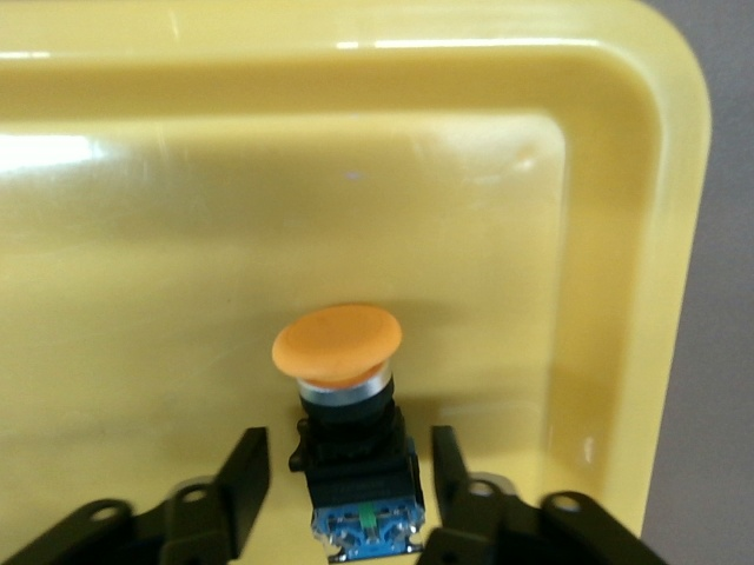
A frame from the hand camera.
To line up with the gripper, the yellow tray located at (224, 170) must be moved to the right in this image.
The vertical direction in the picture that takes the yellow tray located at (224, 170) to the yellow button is down.
